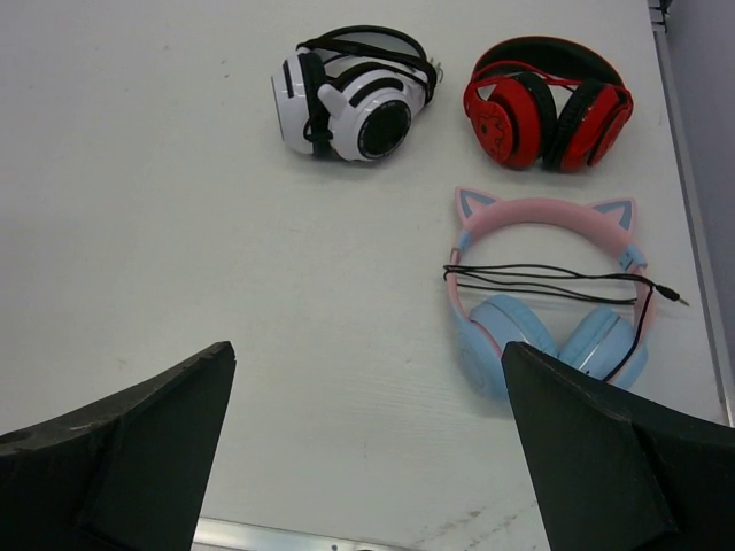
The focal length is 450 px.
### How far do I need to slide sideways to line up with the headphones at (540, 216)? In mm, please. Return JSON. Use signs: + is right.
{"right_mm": 169}

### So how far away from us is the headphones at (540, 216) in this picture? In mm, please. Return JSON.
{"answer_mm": 445}

